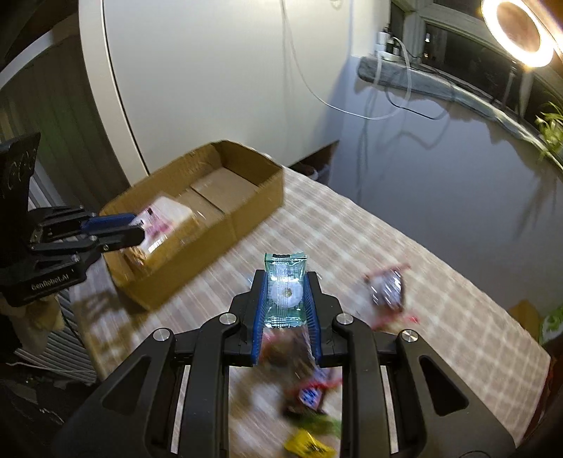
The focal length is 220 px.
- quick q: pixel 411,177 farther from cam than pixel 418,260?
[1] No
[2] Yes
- [2] Yes
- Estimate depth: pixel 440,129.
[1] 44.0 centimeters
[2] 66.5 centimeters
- [1] 44.0 centimeters
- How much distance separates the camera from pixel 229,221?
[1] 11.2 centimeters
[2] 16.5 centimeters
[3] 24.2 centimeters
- [3] 24.2 centimeters
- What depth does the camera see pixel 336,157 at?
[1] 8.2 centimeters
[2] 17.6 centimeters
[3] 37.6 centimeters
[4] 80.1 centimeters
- [4] 80.1 centimeters
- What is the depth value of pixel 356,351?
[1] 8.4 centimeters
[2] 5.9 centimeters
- [2] 5.9 centimeters
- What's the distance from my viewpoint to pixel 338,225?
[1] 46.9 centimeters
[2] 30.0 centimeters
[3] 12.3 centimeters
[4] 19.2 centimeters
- [2] 30.0 centimeters
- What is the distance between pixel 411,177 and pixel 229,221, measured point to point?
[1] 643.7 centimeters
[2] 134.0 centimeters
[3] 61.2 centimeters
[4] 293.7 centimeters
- [3] 61.2 centimeters
